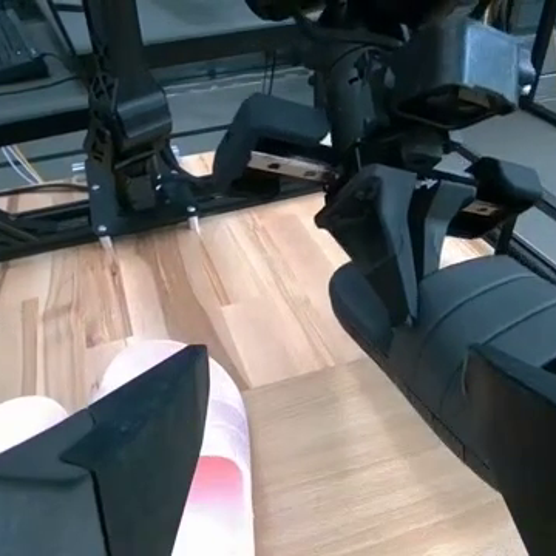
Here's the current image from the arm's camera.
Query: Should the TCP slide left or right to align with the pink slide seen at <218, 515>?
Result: Left for the pink slide seen at <218, 515>.
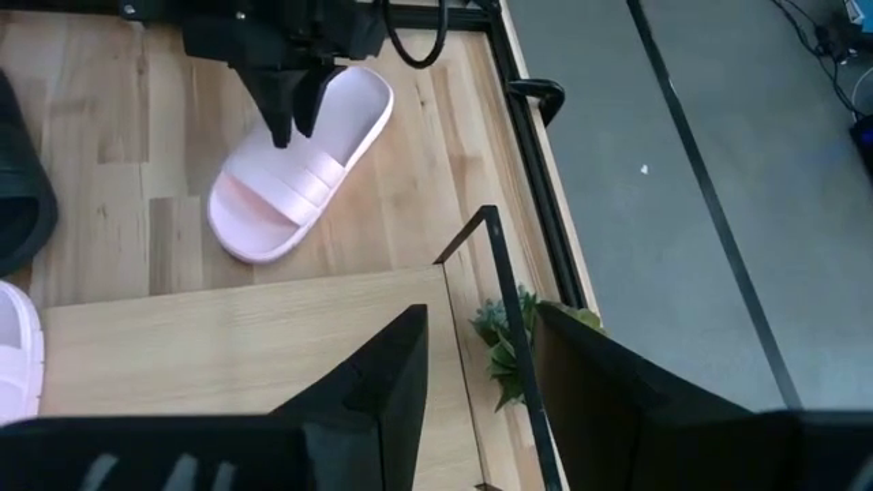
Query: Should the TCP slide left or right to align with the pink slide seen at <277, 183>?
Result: Left for the pink slide seen at <277, 183>.
